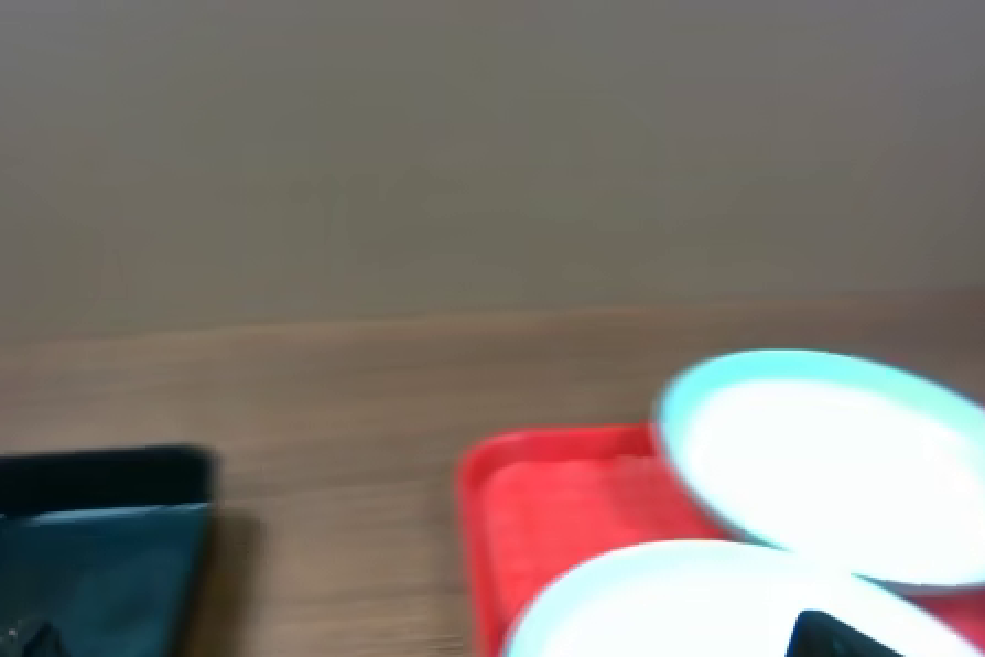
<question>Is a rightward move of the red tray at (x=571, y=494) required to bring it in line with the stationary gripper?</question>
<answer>No</answer>
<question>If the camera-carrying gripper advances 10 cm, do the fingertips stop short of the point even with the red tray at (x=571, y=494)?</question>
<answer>Yes</answer>
